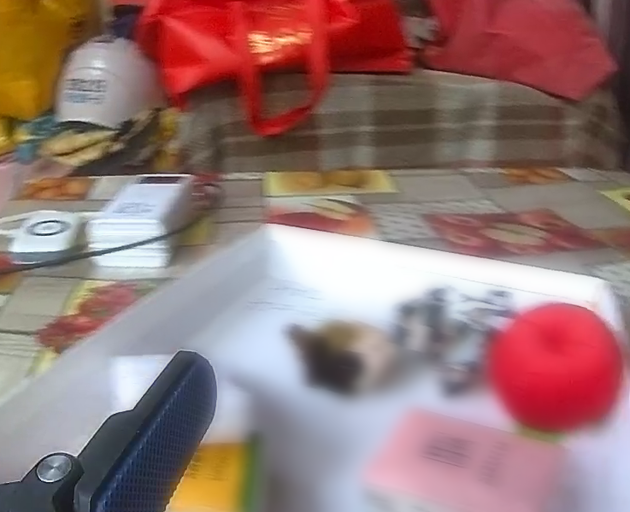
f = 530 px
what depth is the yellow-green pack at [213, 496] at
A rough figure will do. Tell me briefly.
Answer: The depth of the yellow-green pack at [213, 496] is 17 cm.
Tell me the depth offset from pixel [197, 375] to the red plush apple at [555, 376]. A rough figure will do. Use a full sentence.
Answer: The distance from the camera to the red plush apple at [555, 376] exceeds that to pixel [197, 375] by 11 cm.
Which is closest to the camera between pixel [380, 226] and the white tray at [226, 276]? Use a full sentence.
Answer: Between pixel [380, 226] and the white tray at [226, 276], the lens is nearest to the white tray at [226, 276].
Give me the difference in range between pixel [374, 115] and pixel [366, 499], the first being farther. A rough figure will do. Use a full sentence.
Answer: From the camera, pixel [374, 115] is more distant than pixel [366, 499] by 59 cm.
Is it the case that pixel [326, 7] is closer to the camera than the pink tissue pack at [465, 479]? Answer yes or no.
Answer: No
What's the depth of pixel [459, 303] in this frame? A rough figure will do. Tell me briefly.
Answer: Pixel [459, 303] lies at roughly 29 cm from the camera.
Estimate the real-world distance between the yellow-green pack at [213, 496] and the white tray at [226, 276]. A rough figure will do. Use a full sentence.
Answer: The Euclidean distance from the yellow-green pack at [213, 496] to the white tray at [226, 276] measures 20 cm.
